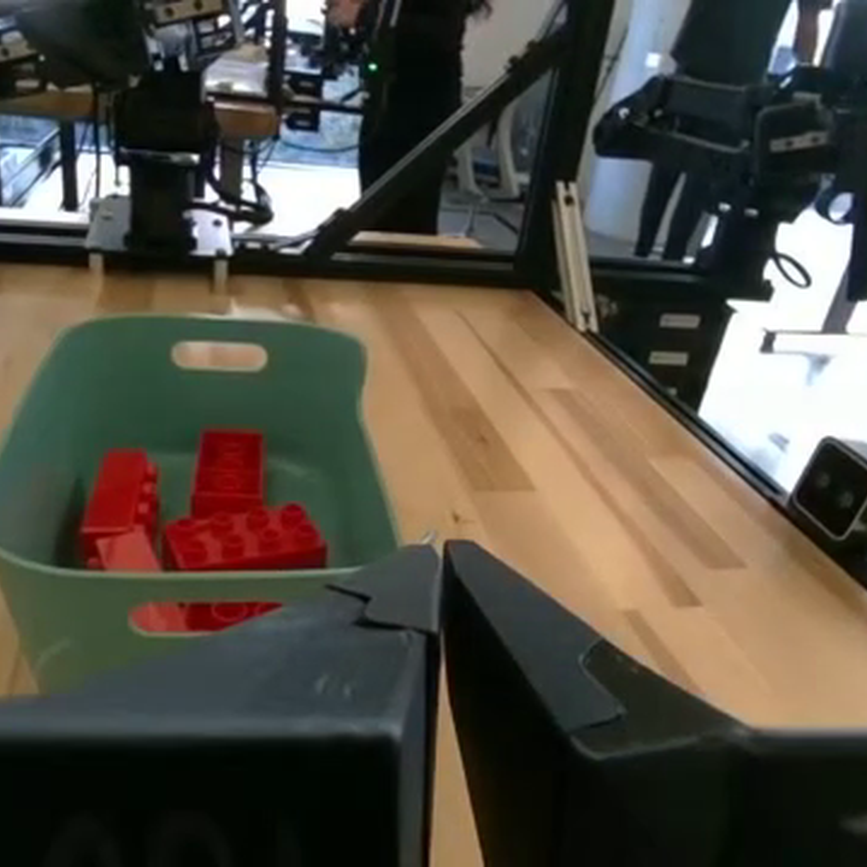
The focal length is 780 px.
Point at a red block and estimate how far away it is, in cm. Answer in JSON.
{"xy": [266, 538], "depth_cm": 33.5}
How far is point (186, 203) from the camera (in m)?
0.696
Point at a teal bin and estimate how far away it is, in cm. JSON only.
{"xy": [114, 398], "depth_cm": 39.0}
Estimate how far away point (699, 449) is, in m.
0.515
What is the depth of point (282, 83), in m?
2.057
